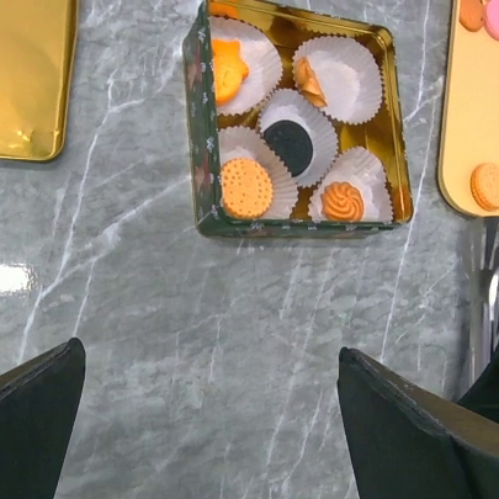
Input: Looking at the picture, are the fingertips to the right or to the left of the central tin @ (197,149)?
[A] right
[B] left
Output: [A]
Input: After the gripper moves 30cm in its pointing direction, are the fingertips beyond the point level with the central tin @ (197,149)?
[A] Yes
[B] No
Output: [A]
